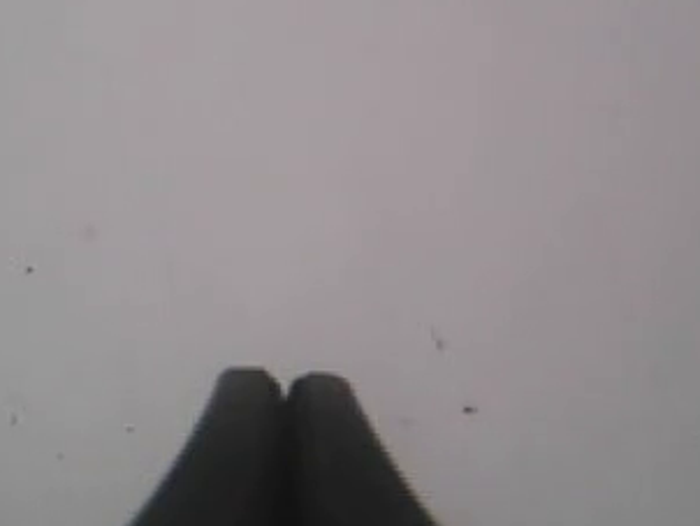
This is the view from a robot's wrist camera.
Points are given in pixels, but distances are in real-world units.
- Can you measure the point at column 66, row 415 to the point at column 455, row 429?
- Just about 4 inches.
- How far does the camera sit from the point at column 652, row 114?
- Around 14 inches.
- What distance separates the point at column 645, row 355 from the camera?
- About 13 inches.
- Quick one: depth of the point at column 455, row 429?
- Its depth is about 13 inches.
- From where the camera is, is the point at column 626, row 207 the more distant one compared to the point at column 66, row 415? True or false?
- true
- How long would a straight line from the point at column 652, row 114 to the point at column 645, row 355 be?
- roughly 3 inches
